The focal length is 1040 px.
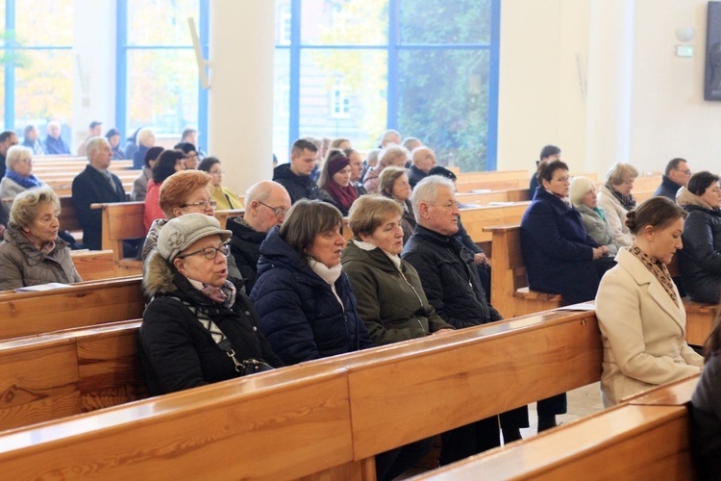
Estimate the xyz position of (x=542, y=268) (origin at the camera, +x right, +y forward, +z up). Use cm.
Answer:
(117, 663, -18)

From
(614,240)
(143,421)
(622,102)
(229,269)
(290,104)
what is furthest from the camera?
(290,104)

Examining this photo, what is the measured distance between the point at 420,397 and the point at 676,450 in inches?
30.9

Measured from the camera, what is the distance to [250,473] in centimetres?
234

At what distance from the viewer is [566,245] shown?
6574mm

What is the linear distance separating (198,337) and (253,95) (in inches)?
244

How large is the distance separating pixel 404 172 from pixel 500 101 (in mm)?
9116

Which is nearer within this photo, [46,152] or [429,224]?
[429,224]

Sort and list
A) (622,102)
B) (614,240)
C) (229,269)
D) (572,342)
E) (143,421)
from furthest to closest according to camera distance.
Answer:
1. (622,102)
2. (614,240)
3. (229,269)
4. (572,342)
5. (143,421)

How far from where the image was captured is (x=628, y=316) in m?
3.75

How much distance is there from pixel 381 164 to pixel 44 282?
416 cm

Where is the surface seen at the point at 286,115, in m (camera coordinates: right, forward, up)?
(-1.24, 17.42, 2.09)

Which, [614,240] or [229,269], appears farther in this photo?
[614,240]

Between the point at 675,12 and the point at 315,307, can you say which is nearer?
the point at 315,307

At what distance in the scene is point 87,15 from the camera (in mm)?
18328

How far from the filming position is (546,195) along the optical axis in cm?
667

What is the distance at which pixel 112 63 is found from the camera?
61.0 ft

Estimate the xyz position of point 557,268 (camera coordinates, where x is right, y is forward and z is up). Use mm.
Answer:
(1254, 6609, -181)

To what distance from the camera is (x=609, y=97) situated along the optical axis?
1351cm

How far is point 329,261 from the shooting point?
12.6 feet

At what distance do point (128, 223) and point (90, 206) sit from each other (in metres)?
0.41

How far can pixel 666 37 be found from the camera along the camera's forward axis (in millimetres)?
14250

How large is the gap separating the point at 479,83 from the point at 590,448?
1484 cm
